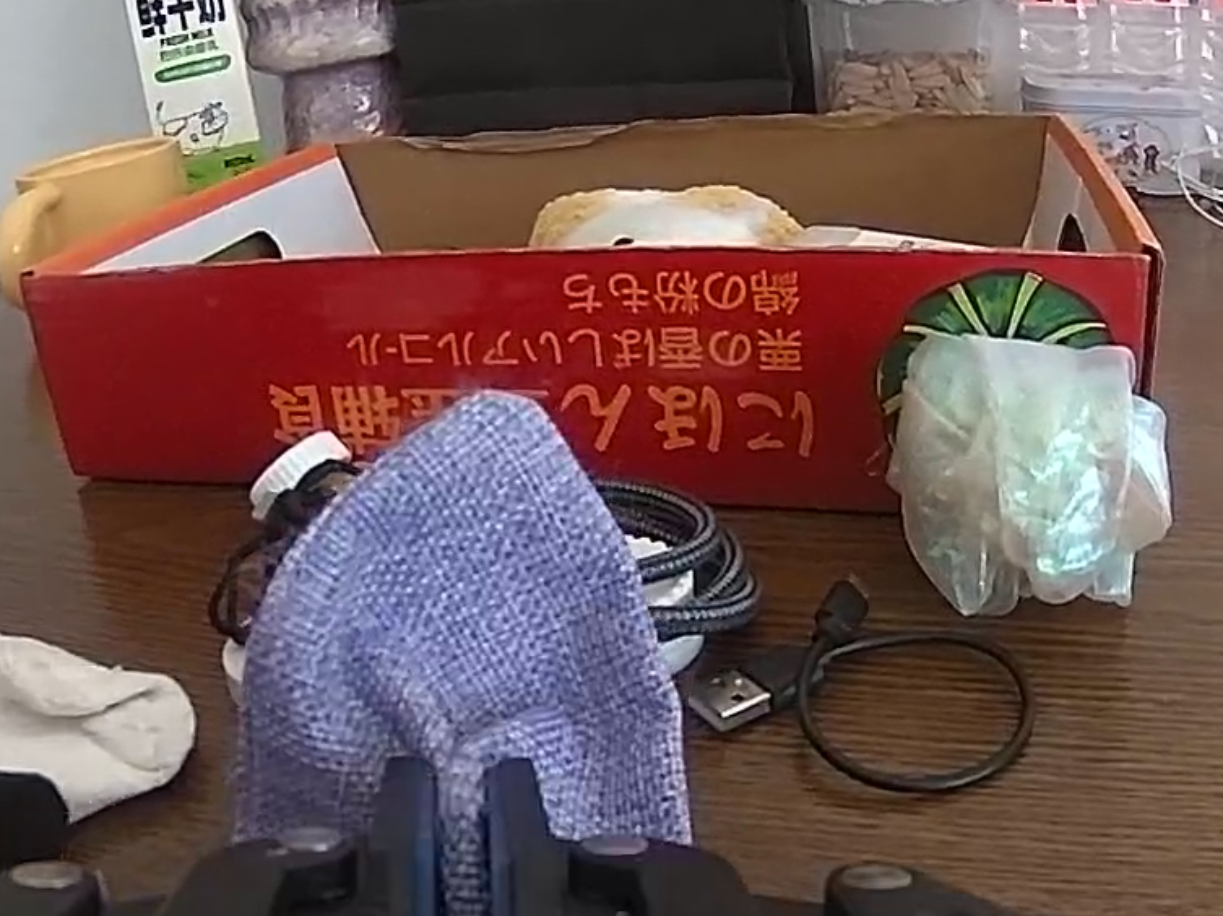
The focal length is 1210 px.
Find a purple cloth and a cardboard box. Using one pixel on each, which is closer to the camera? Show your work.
Purple cloth: pixel (457, 617), depth ≈ 14.6 cm
Cardboard box: pixel (350, 288), depth ≈ 31.3 cm
Depths: 14.6 < 31.3
Answer: purple cloth
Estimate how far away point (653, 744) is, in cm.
14.2
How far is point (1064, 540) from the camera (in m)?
0.22
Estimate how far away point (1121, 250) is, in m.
0.27
